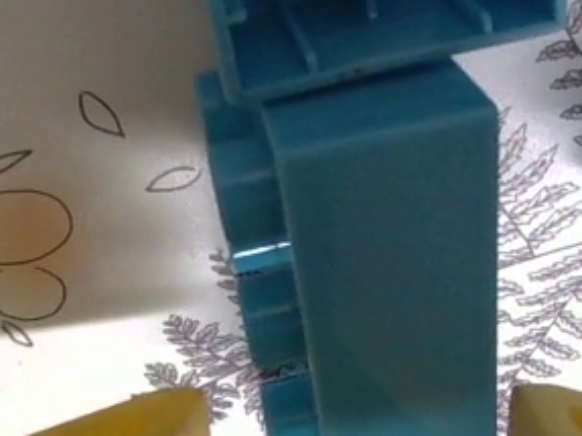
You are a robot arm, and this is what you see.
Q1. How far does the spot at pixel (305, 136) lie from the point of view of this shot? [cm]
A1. Somewhere near 6.4 cm.

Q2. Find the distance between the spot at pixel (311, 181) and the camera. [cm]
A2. Approximately 6.5 cm.

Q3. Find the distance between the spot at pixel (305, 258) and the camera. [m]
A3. I'd say 0.069 m.

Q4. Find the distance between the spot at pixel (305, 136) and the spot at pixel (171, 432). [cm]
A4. I'd say 3.5 cm.

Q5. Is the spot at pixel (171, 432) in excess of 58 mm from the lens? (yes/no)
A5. Yes

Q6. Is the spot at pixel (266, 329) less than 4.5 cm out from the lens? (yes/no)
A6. No

